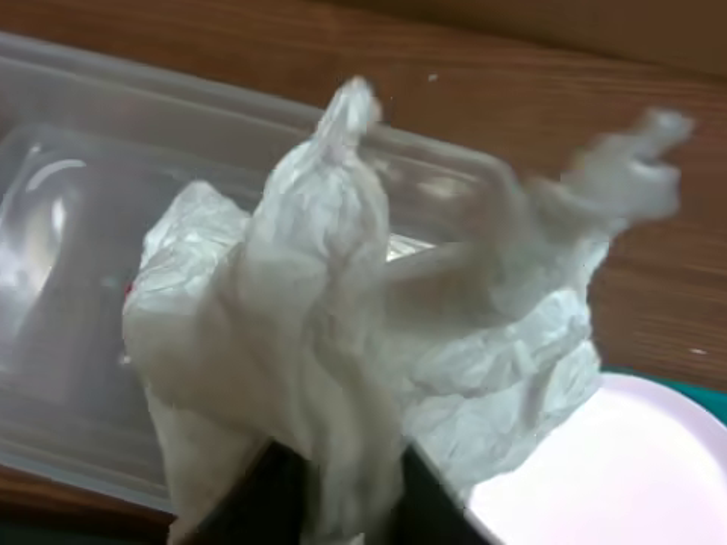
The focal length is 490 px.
Query: Estimate how far from the lens the large white plate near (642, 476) is.
Options: 431 millimeters | 289 millimeters
Result: 289 millimeters
Query: Would you say the end effector should go up or down, in its camera view, to point directly at the large white plate?
Options: down | up
Result: down
Query: Where does the large white plate sit, left or right, with respect to the gripper?
Options: right | left
Result: right
